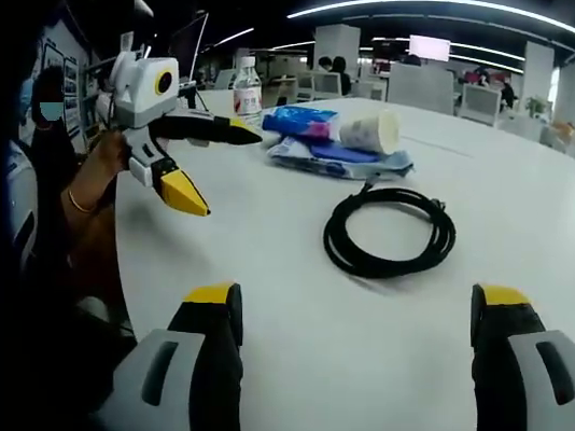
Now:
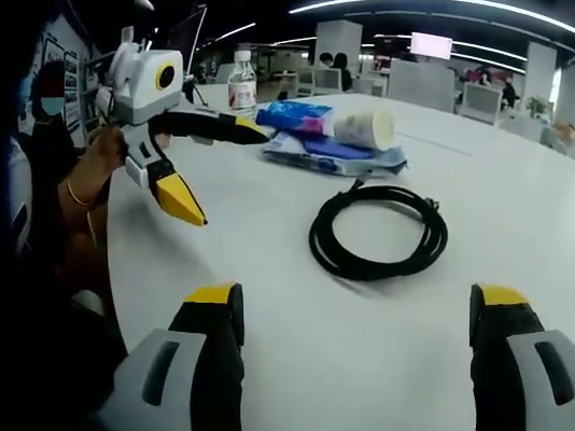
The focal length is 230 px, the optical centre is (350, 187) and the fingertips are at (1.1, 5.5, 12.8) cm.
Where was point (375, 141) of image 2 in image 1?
[380, 145]
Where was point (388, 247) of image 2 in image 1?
[399, 246]
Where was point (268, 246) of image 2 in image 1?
[281, 247]
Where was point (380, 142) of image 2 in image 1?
[386, 146]
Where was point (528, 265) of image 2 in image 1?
[529, 263]
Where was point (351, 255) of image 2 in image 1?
[365, 254]
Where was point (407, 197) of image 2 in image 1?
[415, 199]
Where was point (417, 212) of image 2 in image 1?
[425, 213]
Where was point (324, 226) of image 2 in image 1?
[338, 227]
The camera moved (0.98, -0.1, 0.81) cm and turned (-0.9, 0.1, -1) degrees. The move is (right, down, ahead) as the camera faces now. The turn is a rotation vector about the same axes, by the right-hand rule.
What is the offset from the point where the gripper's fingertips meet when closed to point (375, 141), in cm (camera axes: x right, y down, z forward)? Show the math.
Same point in image 1: (380, 145)
Lens distortion: small
With the camera's turn undone = (380, 145) rotated by (0.9, -0.1, 1) degrees = (380, 142)
Shift in x = 380 - 375 = 5 px, too small to triangulate
Depth ~ 33.9 cm
Right of the camera = (x - centre x) * depth / focal length = (375 - 350) * 33.9 / 230 = 3.7 cm
Down from the camera = (y - centre y) * depth / focal length = (141 - 187) * 33.9 / 230 = -6.8 cm
From the fingertips = (right, down, depth) - fingertips = (3.7, -6.8, 33.9) - (1.1, 5.5, 12.8) = (2.6, -12.3, 21.1) cm
Between the fingers? no
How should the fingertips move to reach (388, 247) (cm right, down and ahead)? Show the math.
Same point in image 1: (399, 246)
Lens distortion: small
With the camera's turn undone = (399, 246) rotated by (0.9, -0.1, 1) degrees = (397, 243)
Shift in x = 397 - 388 = 9 px, too small to triangulate
Depth ~ 19.5 cm
Right of the camera ~ 3.3 cm
Down from the camera ~ 5.3 cm
From the fingertips = (right, down, depth) - fingertips = (3.3, 5.3, 19.5) - (1.1, 5.5, 12.8) = (2.2, -0.2, 6.7) cm
Between the fingers? no
